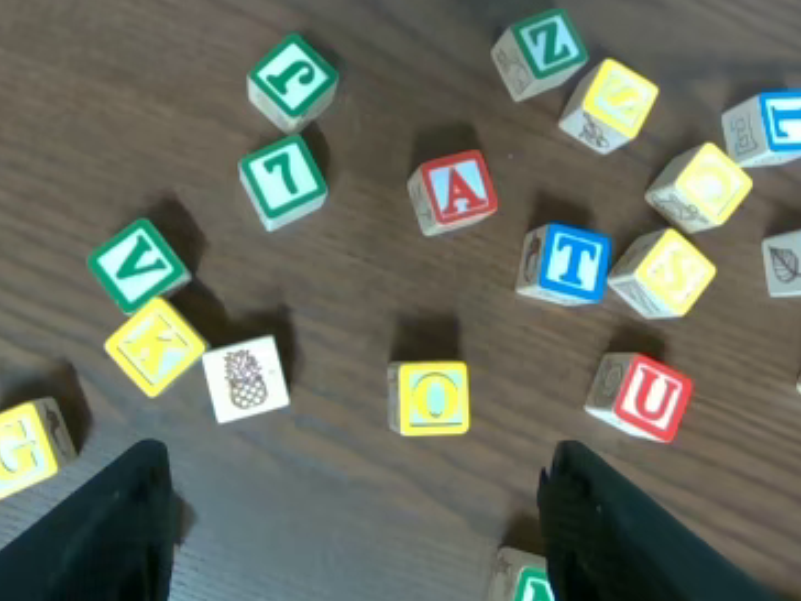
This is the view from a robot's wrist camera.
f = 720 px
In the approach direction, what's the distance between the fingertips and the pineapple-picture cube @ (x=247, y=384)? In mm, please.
165 millimetres.
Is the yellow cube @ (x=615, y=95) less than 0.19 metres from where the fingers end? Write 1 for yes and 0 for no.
0
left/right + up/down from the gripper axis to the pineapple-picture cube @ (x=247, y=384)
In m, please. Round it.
Left 0.04 metres, down 0.11 metres.
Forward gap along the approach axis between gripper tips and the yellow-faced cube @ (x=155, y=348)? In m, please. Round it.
0.17 metres.
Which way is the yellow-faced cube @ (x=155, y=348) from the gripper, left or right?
Left.
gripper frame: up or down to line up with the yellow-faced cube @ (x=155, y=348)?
Down.
